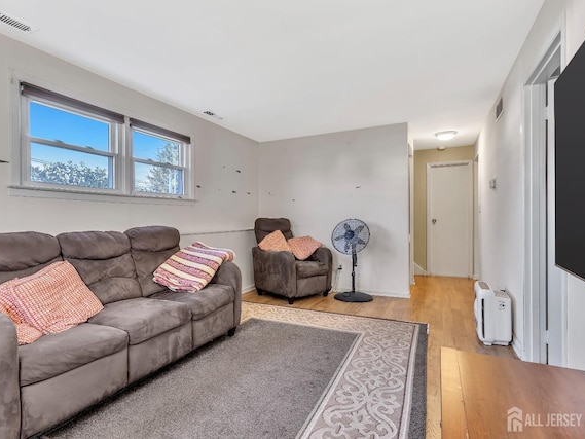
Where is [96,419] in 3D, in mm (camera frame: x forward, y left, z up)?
(1635, 1037, -1058)

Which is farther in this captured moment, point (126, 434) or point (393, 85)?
point (393, 85)

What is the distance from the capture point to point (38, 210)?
7.65ft

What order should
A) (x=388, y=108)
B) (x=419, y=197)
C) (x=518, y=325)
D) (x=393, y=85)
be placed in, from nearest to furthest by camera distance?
(x=518, y=325) < (x=393, y=85) < (x=388, y=108) < (x=419, y=197)

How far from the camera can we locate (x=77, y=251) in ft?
7.52

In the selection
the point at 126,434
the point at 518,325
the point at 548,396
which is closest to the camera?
the point at 548,396

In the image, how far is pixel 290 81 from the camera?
2.90 metres

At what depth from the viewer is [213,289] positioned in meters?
2.67

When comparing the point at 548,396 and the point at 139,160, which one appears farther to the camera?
the point at 139,160

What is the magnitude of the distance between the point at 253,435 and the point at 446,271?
5.18m

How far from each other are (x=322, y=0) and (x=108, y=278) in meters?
2.44

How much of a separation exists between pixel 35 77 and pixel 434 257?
19.7ft

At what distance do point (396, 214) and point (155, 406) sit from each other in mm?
3531

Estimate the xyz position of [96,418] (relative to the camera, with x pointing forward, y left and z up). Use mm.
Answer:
(1644, 1042, -1058)

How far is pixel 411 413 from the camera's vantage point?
169 centimetres

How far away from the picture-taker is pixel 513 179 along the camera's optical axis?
8.36 feet

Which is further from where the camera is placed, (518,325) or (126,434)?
(518,325)

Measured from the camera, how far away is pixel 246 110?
3.67 metres

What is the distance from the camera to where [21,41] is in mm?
2230

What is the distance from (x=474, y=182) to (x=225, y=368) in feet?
17.1

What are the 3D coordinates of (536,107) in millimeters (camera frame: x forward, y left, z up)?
(2150, -1646, 758)

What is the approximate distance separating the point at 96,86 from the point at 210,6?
1.51 m

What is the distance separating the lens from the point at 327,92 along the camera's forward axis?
10.3ft
